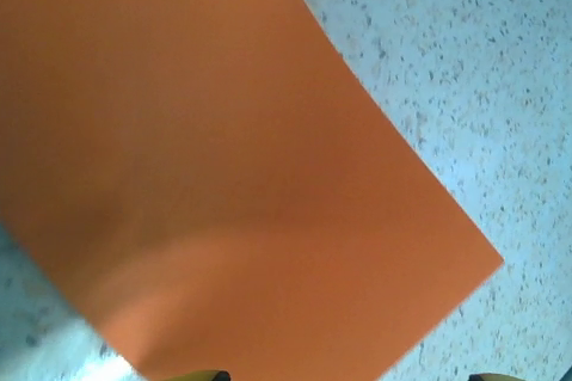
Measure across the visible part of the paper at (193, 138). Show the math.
True size ~ 9.6 cm
Endpoints: (39, 265), (323, 33)
Apparent size = sqrt((323 - 39)**2 + (265 - 33)**2) = 367 px
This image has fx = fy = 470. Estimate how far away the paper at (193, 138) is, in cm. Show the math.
Depth = focal length * true size / apparent size = 470 * 9.6 / 367 = 12.3 cm
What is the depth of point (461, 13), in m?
0.178
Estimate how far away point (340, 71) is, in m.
0.143
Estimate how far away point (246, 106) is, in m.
0.126
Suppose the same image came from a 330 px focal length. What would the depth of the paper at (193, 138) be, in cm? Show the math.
Depth = focal length * true size / apparent size = 330 * 9.6 / 367 = 8.6 cm
